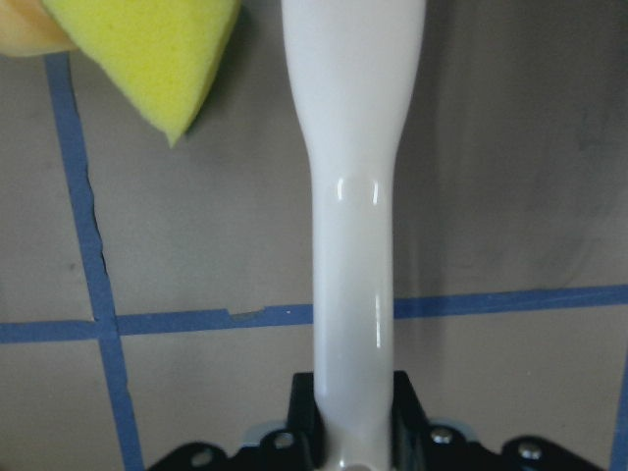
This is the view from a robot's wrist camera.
**Question:** what depth is the surface at (266, 392) at
In meters, please. Just the number.
**Answer:** 0.216

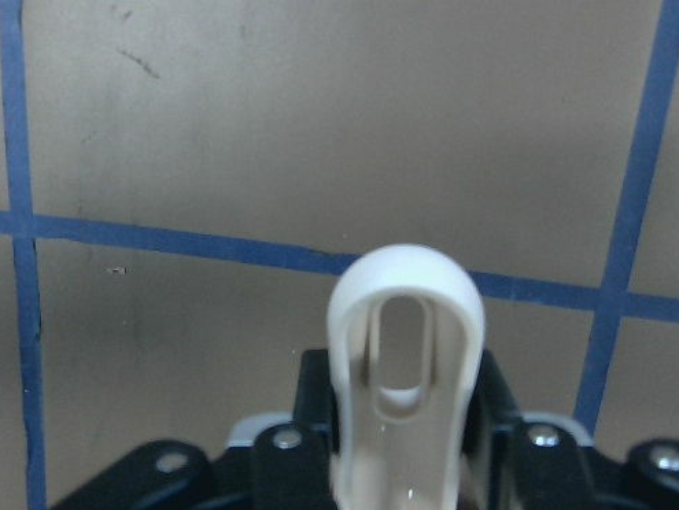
**Question:** what depth is the surface at (601, 326) at
In meters, please. Just the number.
**Answer:** 0.235

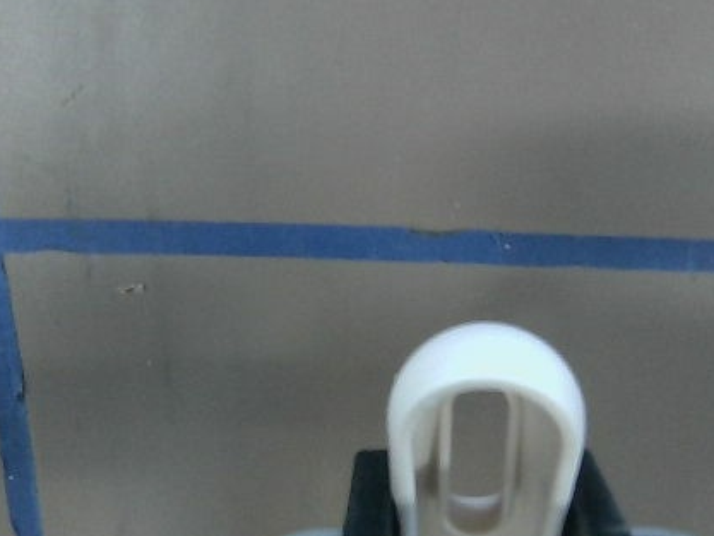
**Question:** what depth is the surface at (117, 153) at
In meters, please. Just the number.
**Answer:** 0.221

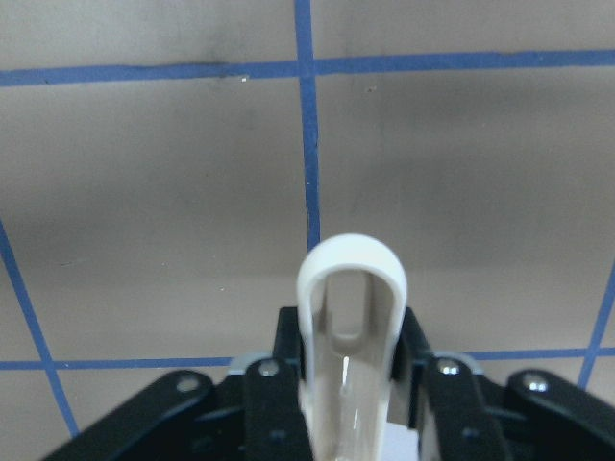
**Question:** what depth is the surface at (478, 151) at
In meters, please. Just the number.
**Answer:** 0.301

